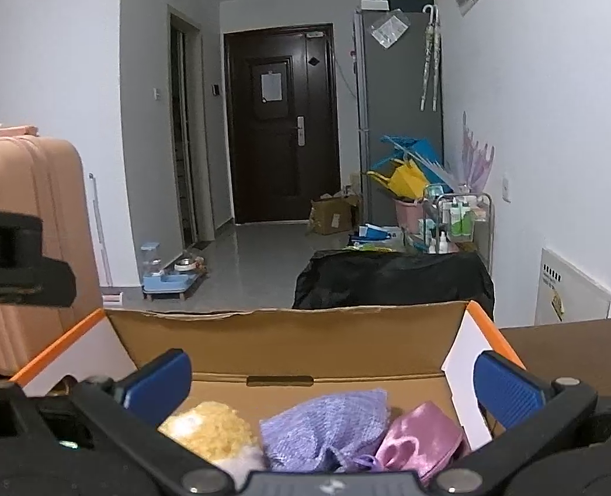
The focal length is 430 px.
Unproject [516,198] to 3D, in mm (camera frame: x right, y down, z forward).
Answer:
(777, -184, 1469)

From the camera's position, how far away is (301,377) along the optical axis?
1.213 ft

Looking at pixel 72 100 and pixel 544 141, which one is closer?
pixel 544 141

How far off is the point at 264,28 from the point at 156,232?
264.4 cm

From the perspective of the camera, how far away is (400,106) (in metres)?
2.68

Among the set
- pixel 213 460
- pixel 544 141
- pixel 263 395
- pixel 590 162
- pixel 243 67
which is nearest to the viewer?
pixel 213 460

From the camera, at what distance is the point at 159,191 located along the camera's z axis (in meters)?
3.03

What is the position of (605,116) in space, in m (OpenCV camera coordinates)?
(0.700, -0.315, 0.812)

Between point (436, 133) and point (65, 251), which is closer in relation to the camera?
point (65, 251)

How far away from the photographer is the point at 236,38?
14.109 feet

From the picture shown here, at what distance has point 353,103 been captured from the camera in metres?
4.39

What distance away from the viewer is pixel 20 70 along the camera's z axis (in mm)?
2347

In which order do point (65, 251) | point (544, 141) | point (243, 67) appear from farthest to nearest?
point (243, 67)
point (544, 141)
point (65, 251)

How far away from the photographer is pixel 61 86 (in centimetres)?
236.2

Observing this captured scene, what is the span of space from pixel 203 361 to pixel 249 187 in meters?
4.43

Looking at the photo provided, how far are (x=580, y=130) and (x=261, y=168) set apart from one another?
154.20 inches

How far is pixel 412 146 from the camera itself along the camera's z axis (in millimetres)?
2356

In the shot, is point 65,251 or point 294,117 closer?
point 65,251

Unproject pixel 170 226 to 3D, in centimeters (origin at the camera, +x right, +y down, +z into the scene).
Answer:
(-103.9, -16.6, 324.5)

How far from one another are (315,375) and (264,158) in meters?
4.40

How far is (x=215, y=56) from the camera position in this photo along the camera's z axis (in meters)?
4.19

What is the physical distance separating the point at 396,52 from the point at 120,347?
2.71m

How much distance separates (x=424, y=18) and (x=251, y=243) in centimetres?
246.8
